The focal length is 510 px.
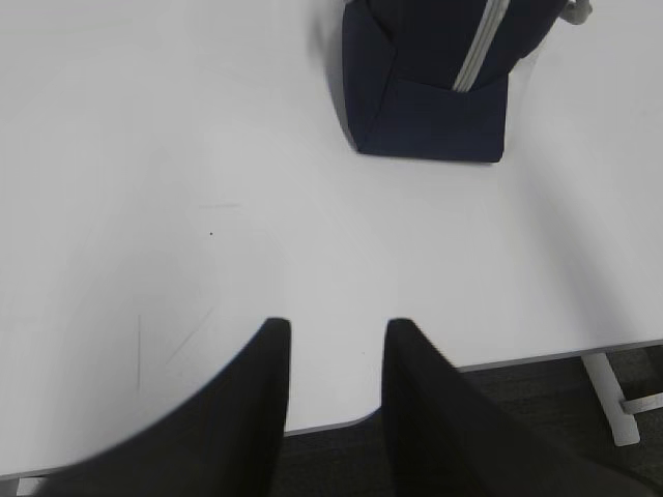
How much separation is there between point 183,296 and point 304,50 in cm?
30.0

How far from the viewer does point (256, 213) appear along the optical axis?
1.360 ft

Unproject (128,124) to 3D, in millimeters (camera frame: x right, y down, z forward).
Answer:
(-178, -94, 451)

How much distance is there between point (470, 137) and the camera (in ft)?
1.456

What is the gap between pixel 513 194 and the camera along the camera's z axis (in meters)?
0.456

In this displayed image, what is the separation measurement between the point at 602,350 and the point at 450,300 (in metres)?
0.121

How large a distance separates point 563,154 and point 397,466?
45.6cm

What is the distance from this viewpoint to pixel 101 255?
0.378 m

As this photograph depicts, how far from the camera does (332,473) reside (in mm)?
982

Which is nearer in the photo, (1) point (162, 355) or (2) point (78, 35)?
(1) point (162, 355)

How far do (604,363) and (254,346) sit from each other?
4.137 feet

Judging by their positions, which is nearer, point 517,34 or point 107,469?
point 107,469

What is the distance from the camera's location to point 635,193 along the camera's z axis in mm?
473

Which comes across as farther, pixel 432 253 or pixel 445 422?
pixel 432 253

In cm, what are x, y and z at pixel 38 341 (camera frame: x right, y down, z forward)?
(-19.2, 7.2, 33.8)

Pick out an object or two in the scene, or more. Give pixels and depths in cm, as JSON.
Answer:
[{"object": "lunch bag", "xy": [435, 93], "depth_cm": 40.2}, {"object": "table leg", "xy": [611, 405], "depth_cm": 111.7}]

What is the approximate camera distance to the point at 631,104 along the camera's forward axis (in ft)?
1.781

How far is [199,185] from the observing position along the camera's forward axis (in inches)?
16.67
